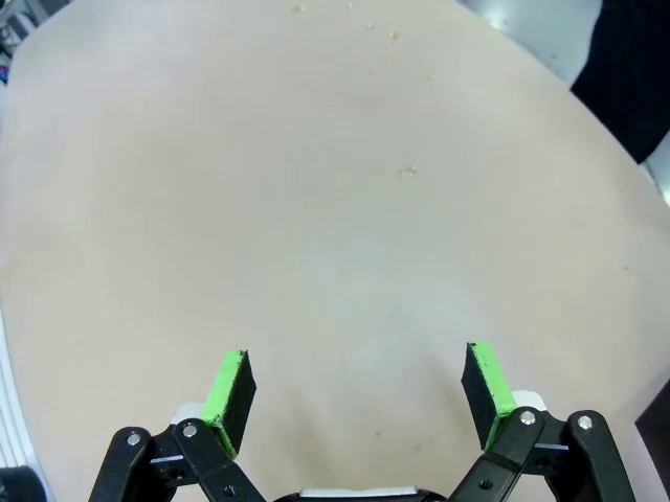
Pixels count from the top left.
The surface at <144, 437> is how far from the surface at <493, 301>? Give it in mm.
223
In terms of distance from the camera, does the surface at <144, 437> exceed the surface at <479, 383>?
no
Depth estimate for the surface at <493, 301>, please. Give it in mm.
242
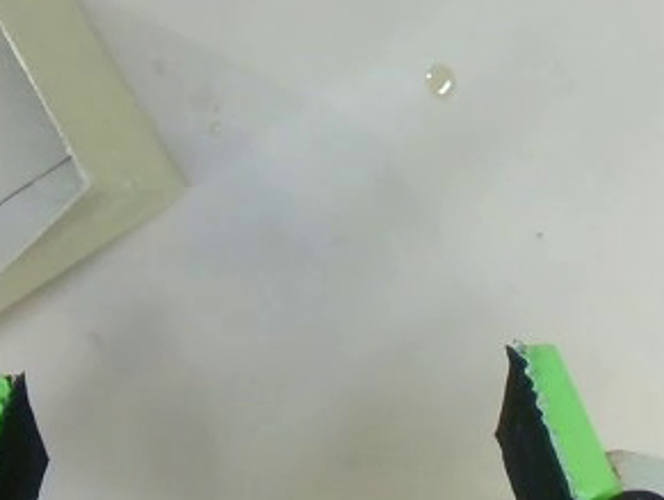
The surface at <398, 128> is how far from the surface at <418, 268>? Give it in mm.
41
In terms of distance from the camera, does the surface at <108, 126> exceed the surface at <398, 128>?
no
Depth estimate for the surface at <420, 176>, please. Give it in mm.
238
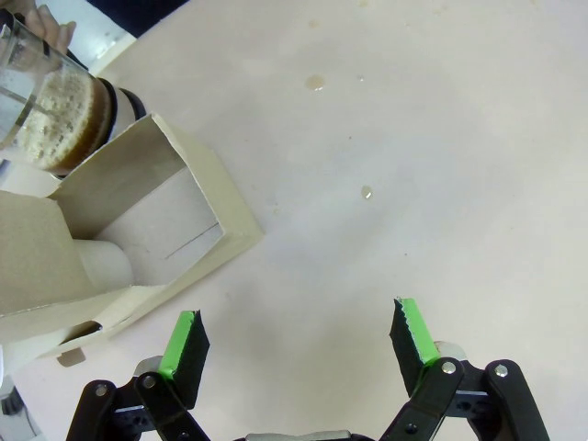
The surface at <210, 214> is how far from the surface at <515, 376>? Give it in mm.
224
In terms of distance from the camera, does the surface at <515, 376> exceed the surface at <544, 406>?
no
Depth estimate for the surface at <148, 84>, please. Give it in mm.
270
